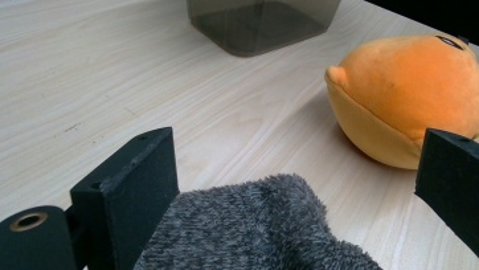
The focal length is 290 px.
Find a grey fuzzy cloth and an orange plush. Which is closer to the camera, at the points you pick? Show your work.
Grey fuzzy cloth: pixel (269, 234), depth ≈ 18.5 cm
Orange plush: pixel (414, 95), depth ≈ 21.0 cm
Comparison: 18.5 < 21.0
Closer: grey fuzzy cloth
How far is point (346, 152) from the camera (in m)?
0.271
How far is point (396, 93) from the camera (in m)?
0.213
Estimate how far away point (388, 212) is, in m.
0.231
